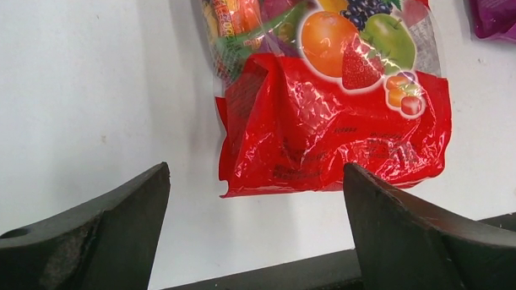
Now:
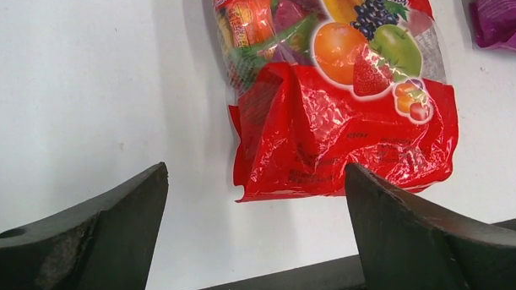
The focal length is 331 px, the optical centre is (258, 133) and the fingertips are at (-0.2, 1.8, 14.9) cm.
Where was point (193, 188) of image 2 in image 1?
[180, 183]
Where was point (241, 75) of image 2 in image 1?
[228, 66]
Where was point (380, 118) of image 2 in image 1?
[370, 113]
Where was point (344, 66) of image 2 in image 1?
[332, 57]
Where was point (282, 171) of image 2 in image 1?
[267, 166]
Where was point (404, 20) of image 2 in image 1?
[397, 9]
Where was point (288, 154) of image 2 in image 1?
[273, 149]
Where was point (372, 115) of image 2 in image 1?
[362, 109]
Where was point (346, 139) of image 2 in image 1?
[334, 134]
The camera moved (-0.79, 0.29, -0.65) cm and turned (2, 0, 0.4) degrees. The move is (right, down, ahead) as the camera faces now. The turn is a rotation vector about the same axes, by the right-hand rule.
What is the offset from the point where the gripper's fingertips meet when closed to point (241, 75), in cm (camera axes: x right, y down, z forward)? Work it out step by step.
Match in image 1: (228, 66)
Lens distortion: small
Without the rotation = (228, 66) rotated by (-2, 0, -0.4) degrees = (228, 78)
Parallax in x = 228 - 241 = -13 px
Pixels from centre = 228 - 258 = -30 px
Depth = (focal length × move right - pixels from centre × move ahead) / parallax = (331 × (-0.79) - (-30) × (-0.65)) / (-13) = (-261.49 - 19.5) / (-13) = -280.99 / (-13) = 21.6 cm
Right of the camera = (x - centre x) × depth / focal length = (241 - 258) × 21.6 / 331 = -1.1 cm
Down from the camera = (y - centre y) × depth / focal length = (75 - 133) × 21.6 / 331 = -3.8 cm
Offset = (right, down, depth) - fingertips = (-1.1, -3.8, 21.6) - (-0.2, 1.8, 14.9) = (-0.9, -5.6, 6.7) cm
If I closed now, would that point be between the fingertips? no
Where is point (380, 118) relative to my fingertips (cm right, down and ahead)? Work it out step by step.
Match in image 1: (370, 113)
Lens distortion: small
Without the rotation = (370, 113) rotated by (-2, 0, -0.4) degrees = (370, 124)
Parallax in x = 370 - 380 = -10 px
Pixels from centre = 370 - 258 = 112 px
Depth = (focal length × move right - pixels from centre × move ahead) / parallax = (331 × (-0.79) - 112 × (-0.65)) / (-10) = (-261.49 - (-72.8)) / (-10) = -188.69 / (-10) = 18.9 cm
Right of the camera = (x - centre x) × depth / focal length = (380 - 258) × 18.9 / 331 = 7.0 cm
Down from the camera = (y - centre y) × depth / focal length = (118 - 133) × 18.9 / 331 = -0.9 cm
Offset = (right, down, depth) - fingertips = (7.0, -0.9, 18.9) - (-0.2, 1.8, 14.9) = (7.2, -2.7, 4.0) cm
If I closed now, would that point be between the fingertips? no
